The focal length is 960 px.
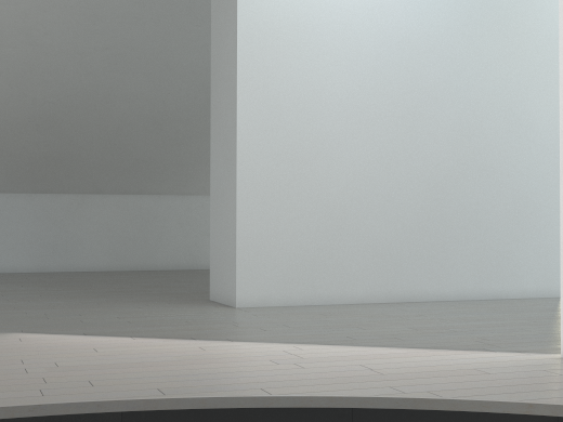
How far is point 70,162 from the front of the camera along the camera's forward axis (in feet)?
35.6

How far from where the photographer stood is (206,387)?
3473 millimetres

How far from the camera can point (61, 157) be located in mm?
10741

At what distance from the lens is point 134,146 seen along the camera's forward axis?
1084cm

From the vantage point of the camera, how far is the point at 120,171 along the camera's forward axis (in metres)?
11.1

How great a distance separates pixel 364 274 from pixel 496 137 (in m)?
1.51

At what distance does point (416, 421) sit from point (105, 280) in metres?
6.74

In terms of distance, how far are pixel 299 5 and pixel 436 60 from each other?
115 cm

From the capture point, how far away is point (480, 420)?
10.5 ft

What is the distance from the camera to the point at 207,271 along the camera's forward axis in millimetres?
11452

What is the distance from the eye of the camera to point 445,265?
7.17m

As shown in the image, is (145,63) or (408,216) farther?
(145,63)

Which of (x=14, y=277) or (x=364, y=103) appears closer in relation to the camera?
(x=364, y=103)

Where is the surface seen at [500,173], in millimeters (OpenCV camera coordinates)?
(1691, -288, 7337)

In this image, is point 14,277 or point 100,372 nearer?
point 100,372

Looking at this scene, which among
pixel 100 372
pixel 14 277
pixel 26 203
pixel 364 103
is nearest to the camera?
pixel 100 372

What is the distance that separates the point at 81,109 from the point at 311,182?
418 cm

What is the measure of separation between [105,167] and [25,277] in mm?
1615

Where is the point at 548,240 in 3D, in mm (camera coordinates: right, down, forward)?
(2098, 234, 7473)

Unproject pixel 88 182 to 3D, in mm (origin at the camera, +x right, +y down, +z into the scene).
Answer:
(-2230, -334, 11189)

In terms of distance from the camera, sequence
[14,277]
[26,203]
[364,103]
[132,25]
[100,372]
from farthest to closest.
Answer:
[26,203]
[14,277]
[132,25]
[364,103]
[100,372]

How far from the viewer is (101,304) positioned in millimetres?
6913

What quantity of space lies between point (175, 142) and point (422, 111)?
4.40m
